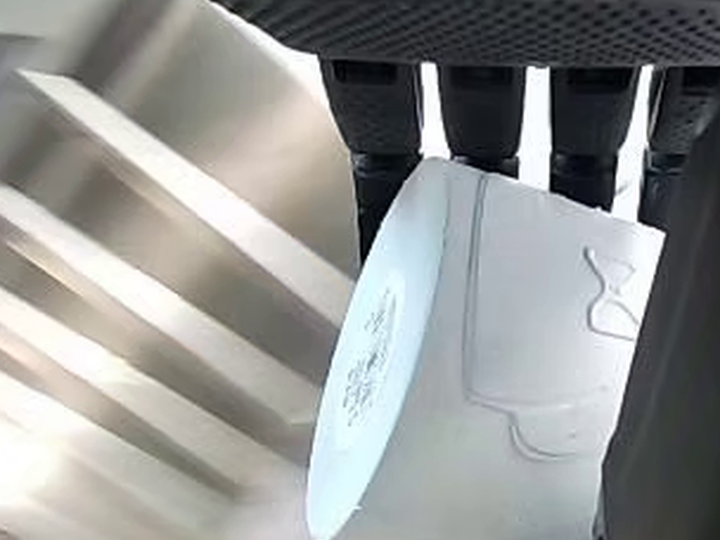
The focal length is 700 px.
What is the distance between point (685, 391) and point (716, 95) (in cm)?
2.4

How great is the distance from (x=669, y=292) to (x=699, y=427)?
0.037 ft

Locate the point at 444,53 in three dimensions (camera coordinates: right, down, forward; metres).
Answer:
(0.010, -0.024, 0.080)

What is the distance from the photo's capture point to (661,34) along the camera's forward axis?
6.8cm

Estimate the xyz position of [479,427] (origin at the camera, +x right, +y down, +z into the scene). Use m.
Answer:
(0.016, 0.022, 0.096)

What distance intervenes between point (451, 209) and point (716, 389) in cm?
5.6

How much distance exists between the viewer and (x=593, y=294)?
0.096 m

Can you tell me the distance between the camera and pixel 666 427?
0.056 meters

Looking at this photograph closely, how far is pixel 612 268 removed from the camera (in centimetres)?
9.7

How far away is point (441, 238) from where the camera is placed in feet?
0.332

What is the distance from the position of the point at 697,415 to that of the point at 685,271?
12mm

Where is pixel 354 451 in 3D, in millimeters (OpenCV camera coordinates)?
(-1, 28, 111)

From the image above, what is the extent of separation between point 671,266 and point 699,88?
6.8cm

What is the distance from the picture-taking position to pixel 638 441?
0.199 feet

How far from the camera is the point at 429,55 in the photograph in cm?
8.2

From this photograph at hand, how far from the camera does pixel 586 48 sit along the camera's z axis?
0.073 meters

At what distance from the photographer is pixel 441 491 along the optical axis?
0.095 metres
